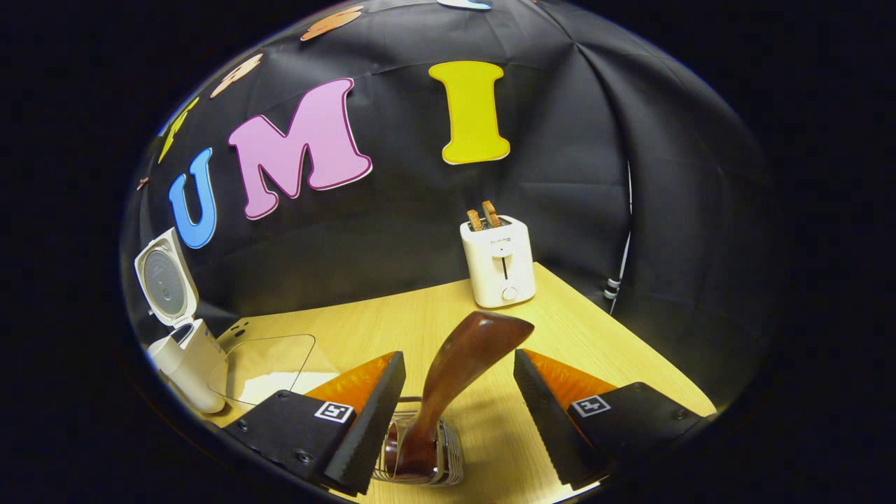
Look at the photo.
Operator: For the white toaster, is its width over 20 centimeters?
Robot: nope
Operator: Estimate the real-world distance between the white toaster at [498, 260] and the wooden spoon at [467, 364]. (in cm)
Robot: approx 31.5 centimeters
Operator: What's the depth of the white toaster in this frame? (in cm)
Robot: About 38.6 centimeters.
